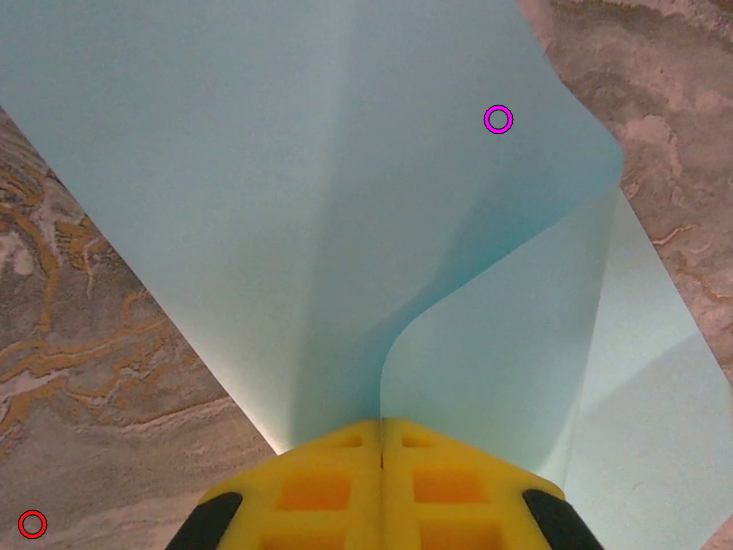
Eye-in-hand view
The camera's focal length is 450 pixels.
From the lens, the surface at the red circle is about 3.2 inches away.
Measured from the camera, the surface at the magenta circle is 3.9 inches away.
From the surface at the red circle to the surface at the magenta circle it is 4.8 inches.
